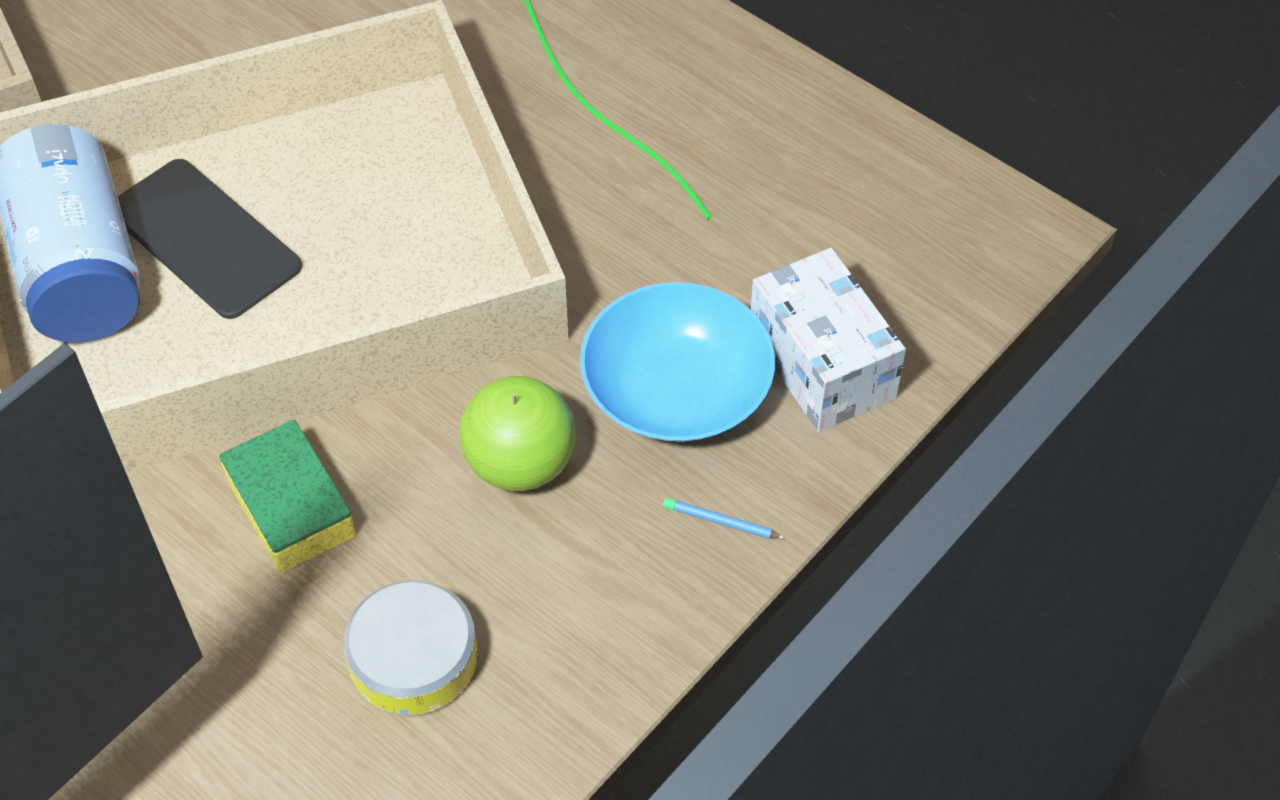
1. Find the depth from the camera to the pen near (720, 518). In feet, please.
4.3
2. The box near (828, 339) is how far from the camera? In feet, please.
4.3
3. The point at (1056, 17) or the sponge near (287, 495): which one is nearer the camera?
sponge near (287, 495)
